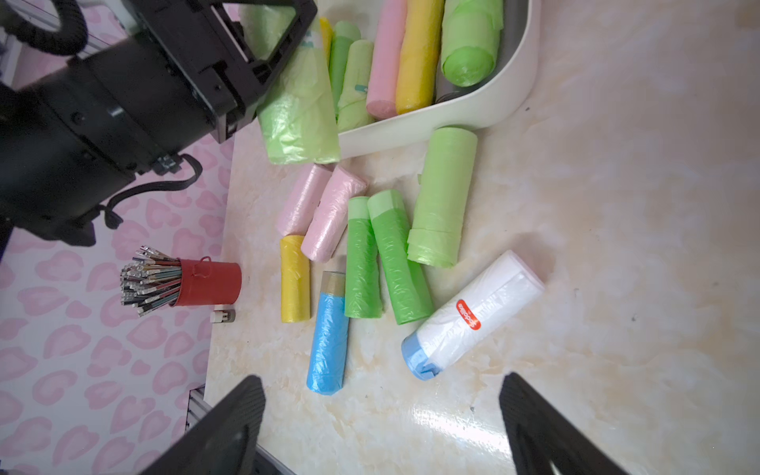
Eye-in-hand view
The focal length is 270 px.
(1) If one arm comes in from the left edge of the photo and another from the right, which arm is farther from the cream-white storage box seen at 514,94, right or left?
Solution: Left.
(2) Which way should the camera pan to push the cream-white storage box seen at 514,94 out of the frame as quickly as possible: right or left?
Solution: Left.
